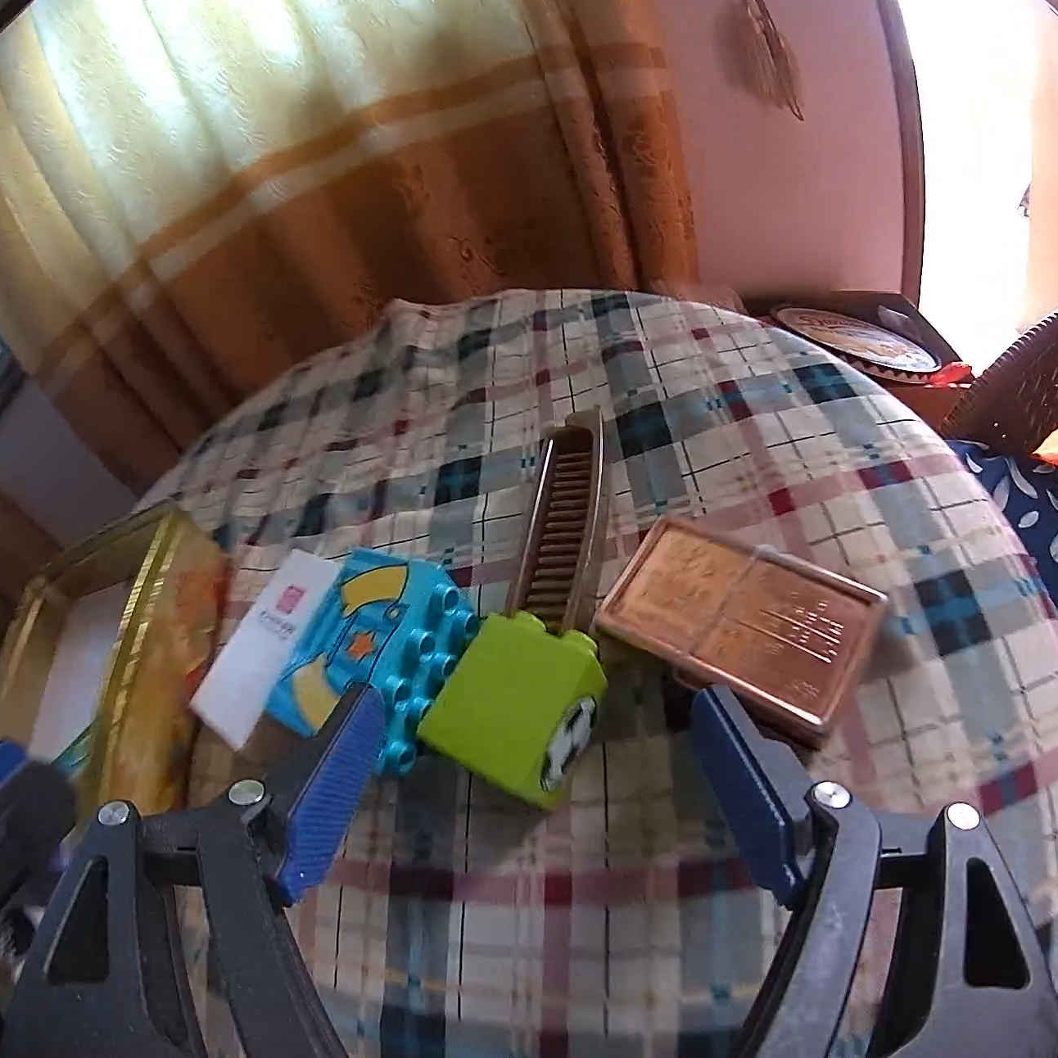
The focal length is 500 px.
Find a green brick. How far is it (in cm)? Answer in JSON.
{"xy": [522, 707], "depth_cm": 11.2}
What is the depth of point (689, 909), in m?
0.095
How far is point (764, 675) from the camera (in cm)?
10.9
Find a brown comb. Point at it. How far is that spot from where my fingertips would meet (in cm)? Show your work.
Where the fingertips would meet: at (539, 696), depth ≈ 12.9 cm
Brown comb: at (563, 526), depth ≈ 16.2 cm
Forward = object depth - fingertip depth = 16.2 - 12.9 = 3.3 cm
Right of the fingertips ≈ 0.8 cm
Down from the fingertips ≈ -4.6 cm
Total distance = sqrt(forward^2 + right^2 + down^2) = sqrt(3.3^2 + 0.8^2 + (-4.6)^2) = 5.7 cm
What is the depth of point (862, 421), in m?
0.154
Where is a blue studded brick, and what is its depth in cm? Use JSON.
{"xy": [383, 649], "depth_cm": 13.4}
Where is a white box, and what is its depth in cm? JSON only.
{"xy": [264, 649], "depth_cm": 15.5}
